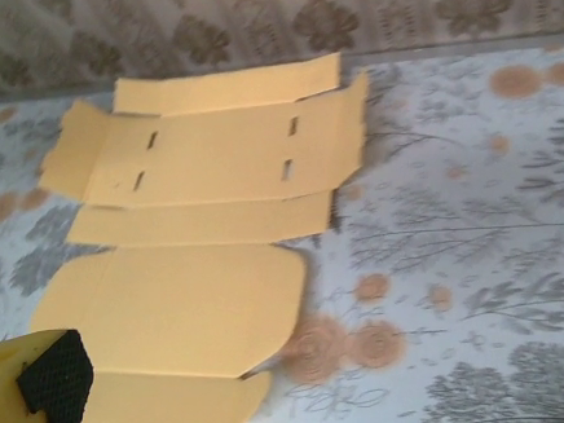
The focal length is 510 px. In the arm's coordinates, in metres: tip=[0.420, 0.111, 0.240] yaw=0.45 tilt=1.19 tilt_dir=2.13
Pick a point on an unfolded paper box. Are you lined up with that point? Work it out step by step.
Unfolded paper box: at (216, 153)
Going straight down, the gripper lands: below the picture
Gap right in the picture ≈ -0.162 m
Gap up in the picture ≈ 0.276 m
Picture right, in the arm's axes = (cos(yaw), sin(yaw)) = (cos(0.45), sin(0.45)) = (0.900, 0.435)
Picture up, in the arm's axes = (-sin(yaw), cos(yaw)) = (-0.435, 0.900)
Move = gap right × picture right + gap up × picture up = -0.162 × (0.900, 0.435) + 0.276 × (-0.435, 0.900) = (-0.266, 0.178) m
Target = tip + move = (0.420, 0.111) + (-0.266, 0.178) = (0.154, 0.289) m
Distance to move = √((-0.266)² + 0.178²) = 0.320 m
Lined up (within 0.02 m)? 0.320 ≥ 0.02, so no
